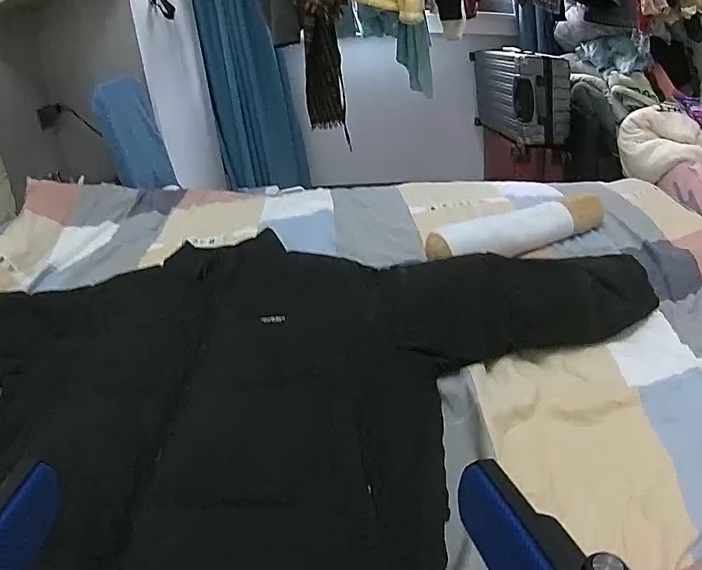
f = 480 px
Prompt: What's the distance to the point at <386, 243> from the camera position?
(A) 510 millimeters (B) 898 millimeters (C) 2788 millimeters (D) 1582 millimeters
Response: (B) 898 millimeters

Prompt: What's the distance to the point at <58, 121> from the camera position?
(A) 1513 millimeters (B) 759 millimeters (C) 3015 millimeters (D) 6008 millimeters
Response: (A) 1513 millimeters

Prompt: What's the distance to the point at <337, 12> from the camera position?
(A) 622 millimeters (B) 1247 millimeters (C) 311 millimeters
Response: (B) 1247 millimeters

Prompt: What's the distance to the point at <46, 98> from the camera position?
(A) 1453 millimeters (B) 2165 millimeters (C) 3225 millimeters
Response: (A) 1453 millimeters

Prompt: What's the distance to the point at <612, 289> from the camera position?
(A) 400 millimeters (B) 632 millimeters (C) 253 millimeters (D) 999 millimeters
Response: (B) 632 millimeters

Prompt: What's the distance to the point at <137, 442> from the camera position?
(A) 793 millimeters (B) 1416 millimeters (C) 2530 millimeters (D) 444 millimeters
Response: (D) 444 millimeters

